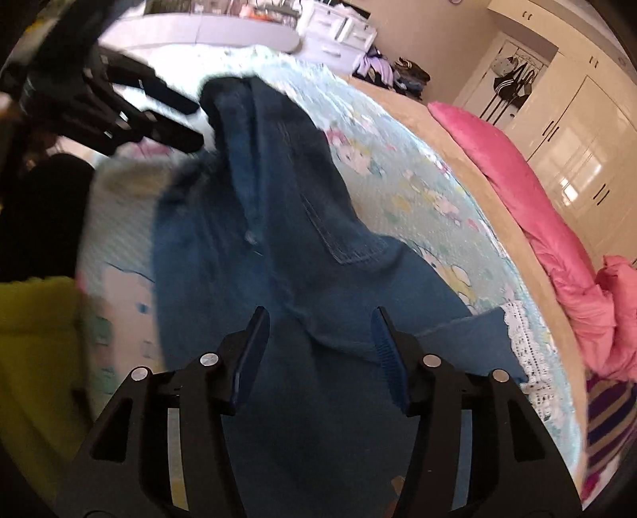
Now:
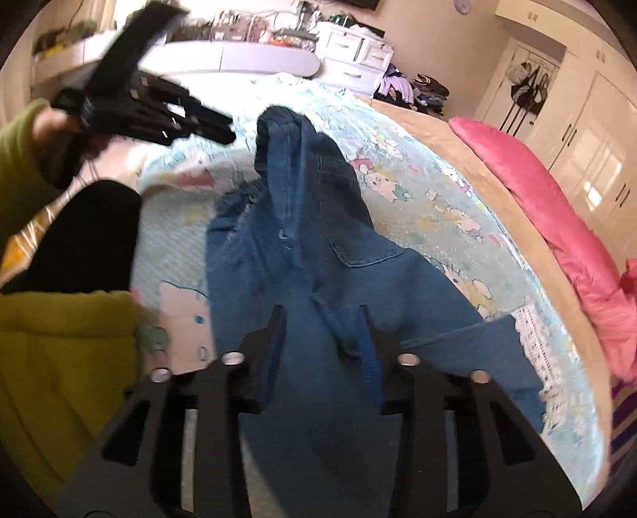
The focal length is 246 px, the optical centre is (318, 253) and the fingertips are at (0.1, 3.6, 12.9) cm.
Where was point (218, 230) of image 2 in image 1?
[168, 203]
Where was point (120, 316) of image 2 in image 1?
[57, 307]
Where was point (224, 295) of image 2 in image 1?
[171, 281]
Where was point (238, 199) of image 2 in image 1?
[195, 168]
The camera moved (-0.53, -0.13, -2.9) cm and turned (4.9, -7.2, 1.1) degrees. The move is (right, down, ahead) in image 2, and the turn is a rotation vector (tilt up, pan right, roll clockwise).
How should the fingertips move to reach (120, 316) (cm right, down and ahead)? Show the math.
Same point in image 1: (57, 307)
Lens distortion: too large to triangulate
Depth by eye ≈ 11.4 cm
Right of the camera ≈ -12.6 cm
Down from the camera ≈ 4.0 cm
From the fingertips = (right, down, depth) - fingertips = (-12.6, 4.0, 11.4) - (0.1, 3.6, 12.9) = (-12.7, 0.4, -1.5) cm
Would the fingertips close on that exact spot? no
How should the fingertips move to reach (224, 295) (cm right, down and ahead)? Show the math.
Same point in image 1: (171, 281)
Lens distortion: too large to triangulate
Depth by eye ≈ 17.2 cm
Right of the camera ≈ -7.0 cm
Down from the camera ≈ 3.2 cm
From the fingertips = (right, down, depth) - fingertips = (-7.0, 3.2, 17.2) - (0.1, 3.6, 12.9) = (-7.1, -0.4, 4.3) cm
Would the fingertips close on that exact spot? no
